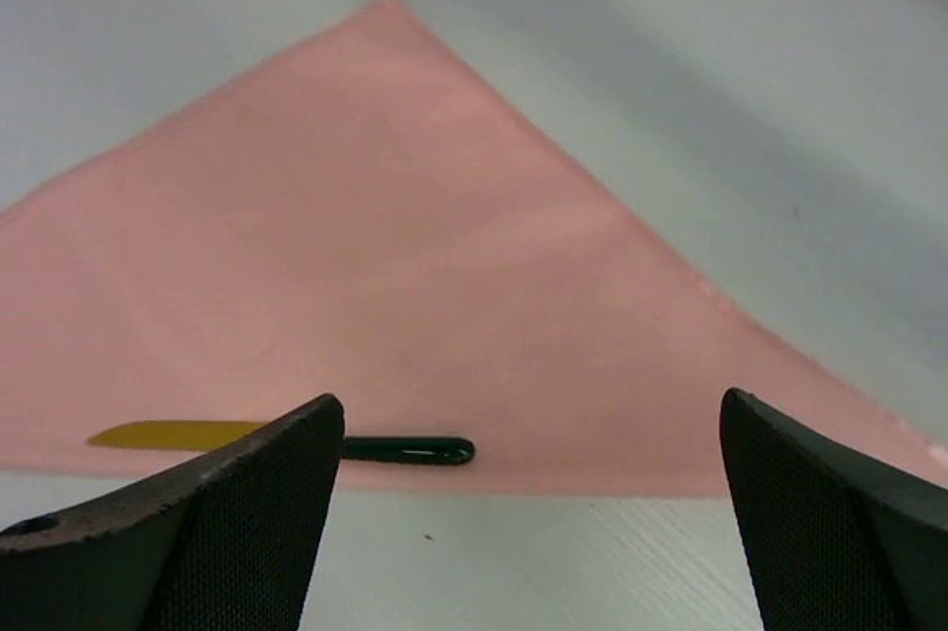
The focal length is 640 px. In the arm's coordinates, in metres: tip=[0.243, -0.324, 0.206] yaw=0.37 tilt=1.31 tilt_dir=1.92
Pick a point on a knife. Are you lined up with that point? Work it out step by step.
Knife: at (157, 434)
Spot straight below the gripper: (508, 522)
Offset right in the image ≈ -0.179 m
Offset up in the image ≈ 0.041 m
Image right, in the arm's axes = (cos(yaw), sin(yaw)) = (cos(0.37), sin(0.37)) = (0.932, 0.362)
Image up, in the arm's axes = (-sin(yaw), cos(yaw)) = (-0.362, 0.932)
Move = offset right · image right + offset up · image up = -0.179 · (0.932, 0.362) + 0.041 · (-0.362, 0.932) = (-0.182, -0.027) m
New position = tip + move = (0.243, -0.324) + (-0.182, -0.027) = (0.061, -0.351) m
Distance to move = √((-0.182)² + (-0.027)²) = 0.184 m
Lined up (within 0.02 m)? 0.184 ≥ 0.02, so no
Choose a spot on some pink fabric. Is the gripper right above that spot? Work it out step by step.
Pink fabric: at (350, 226)
Spot straight below the gripper: (508, 522)
Offset right in the image ≈ -0.095 m
Offset up in the image ≈ 0.167 m
Image right, in the arm's axes = (cos(yaw), sin(yaw)) = (cos(0.37), sin(0.37)) = (0.932, 0.362)
Image up, in the arm's axes = (-sin(yaw), cos(yaw)) = (-0.362, 0.932)
Move = offset right · image right + offset up · image up = -0.095 · (0.932, 0.362) + 0.167 · (-0.362, 0.932) = (-0.149, 0.121) m
New position = tip + move = (0.243, -0.324) + (-0.149, 0.121) = (0.094, -0.203) m
Distance to move = √((-0.149)² + 0.121²) = 0.192 m
Lined up (within 0.02 m)? 0.192 ≥ 0.02, so no
